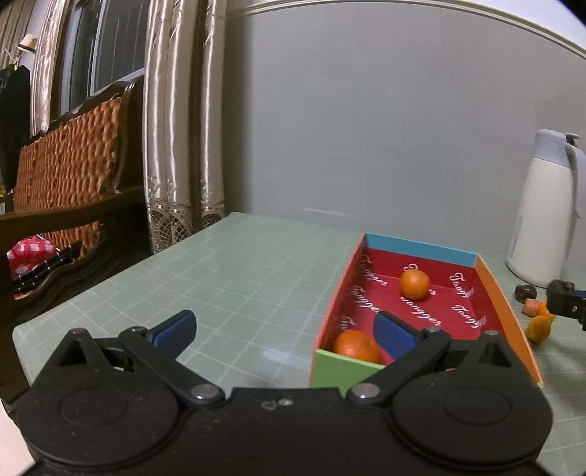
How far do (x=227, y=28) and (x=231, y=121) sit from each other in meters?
0.277

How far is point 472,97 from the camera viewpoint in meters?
0.391

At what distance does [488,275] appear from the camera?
25.4 centimetres

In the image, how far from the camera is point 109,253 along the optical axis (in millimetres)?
621

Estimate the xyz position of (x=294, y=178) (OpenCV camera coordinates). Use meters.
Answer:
(0.014, -0.158, 0.611)

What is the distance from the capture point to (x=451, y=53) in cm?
37.4

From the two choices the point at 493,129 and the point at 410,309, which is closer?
the point at 410,309

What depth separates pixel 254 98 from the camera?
58.0 centimetres

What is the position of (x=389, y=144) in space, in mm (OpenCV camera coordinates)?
(207, -210, 502)

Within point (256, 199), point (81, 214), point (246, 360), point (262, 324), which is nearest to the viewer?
point (246, 360)

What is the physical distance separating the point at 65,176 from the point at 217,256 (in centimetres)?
80.4

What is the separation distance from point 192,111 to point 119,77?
100.3 cm

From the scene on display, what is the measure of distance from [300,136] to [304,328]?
0.450 metres

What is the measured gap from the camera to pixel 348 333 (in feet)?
0.647

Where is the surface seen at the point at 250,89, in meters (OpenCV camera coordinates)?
(-0.091, -0.382, 0.576)

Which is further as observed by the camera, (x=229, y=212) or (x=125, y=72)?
(x=125, y=72)

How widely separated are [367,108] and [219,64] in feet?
1.133

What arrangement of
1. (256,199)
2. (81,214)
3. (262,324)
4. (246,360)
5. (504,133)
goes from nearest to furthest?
(246,360), (262,324), (504,133), (81,214), (256,199)

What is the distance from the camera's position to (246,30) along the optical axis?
0.519m

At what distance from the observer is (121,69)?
0.994m

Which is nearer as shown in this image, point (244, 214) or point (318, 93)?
point (318, 93)

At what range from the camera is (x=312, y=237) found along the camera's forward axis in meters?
0.495

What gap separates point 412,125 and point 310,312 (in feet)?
1.410
